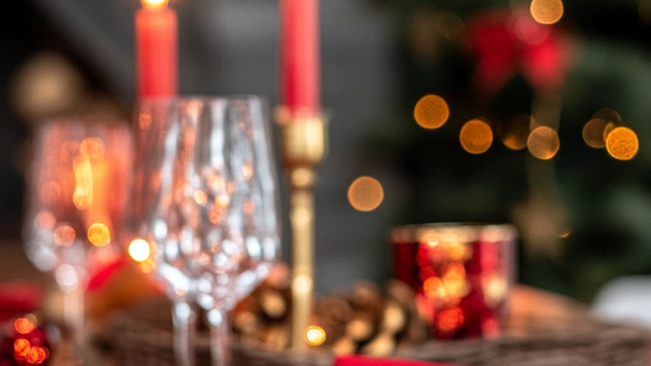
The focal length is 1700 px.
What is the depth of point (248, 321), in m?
1.15
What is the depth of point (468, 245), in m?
1.15
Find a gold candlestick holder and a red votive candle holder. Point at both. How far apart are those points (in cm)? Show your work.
Gold candlestick holder: at (301, 207), depth ~ 112.3 cm
Red votive candle holder: at (459, 275), depth ~ 116.0 cm
Difference across the image ~ 11.3 cm
Depth difference = 116.0 - 112.3 = 3.7 cm
Distance = sqrt(difference across the image**2 + depth difference**2) = sqrt(11.3**2 + 3.7**2) = 11.9 cm
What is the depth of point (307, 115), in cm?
110.2
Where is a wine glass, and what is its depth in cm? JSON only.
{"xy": [217, 239], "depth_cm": 96.3}
